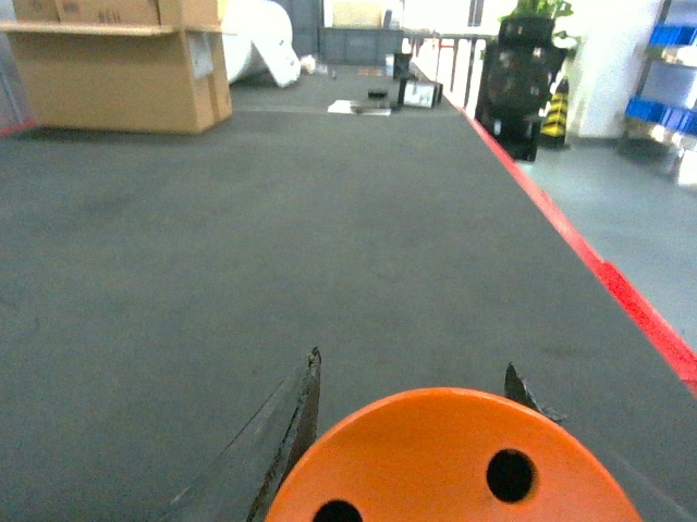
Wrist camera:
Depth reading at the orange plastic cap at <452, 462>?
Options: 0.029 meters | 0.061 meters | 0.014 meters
0.061 meters
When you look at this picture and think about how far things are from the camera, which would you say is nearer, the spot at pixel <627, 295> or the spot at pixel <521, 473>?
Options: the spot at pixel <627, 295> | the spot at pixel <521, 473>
the spot at pixel <521, 473>
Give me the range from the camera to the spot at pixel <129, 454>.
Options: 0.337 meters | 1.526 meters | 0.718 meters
0.337 meters
